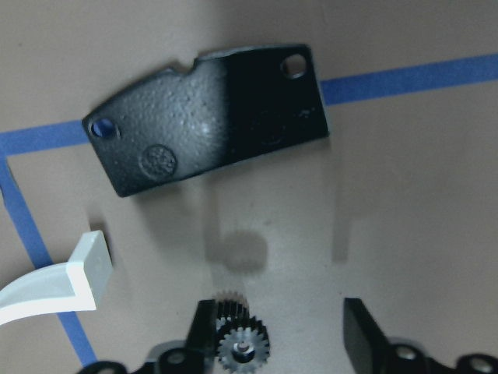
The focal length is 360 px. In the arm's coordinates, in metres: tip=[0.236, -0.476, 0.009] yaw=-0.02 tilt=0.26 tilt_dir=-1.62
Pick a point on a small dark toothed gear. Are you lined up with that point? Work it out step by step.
Small dark toothed gear: pixel (244, 340)
Spot straight below the gripper: (276, 290)
Error right in the picture: about -0.017 m
Error up in the picture: about -0.018 m
Picture right, in the arm's axes = (cos(yaw), sin(yaw)) = (cos(-0.02), sin(-0.02)) = (1.000, -0.020)
Picture up, in the arm's axes = (-sin(yaw), cos(yaw)) = (0.020, 1.000)
Move = error right * picture right + error up * picture up = -0.017 * (1.000, -0.020) + (-0.018) * (0.020, 1.000) = (-0.017, -0.018) m
New position = tip + move = (0.236, -0.476) + (-0.017, -0.018) = (0.219, -0.494) m
Length of the move = sqrt((-0.017)^2 + (-0.018)^2) = 0.025 m
Lined up (within 0.02 m)? 0.025 >= 0.02, so no
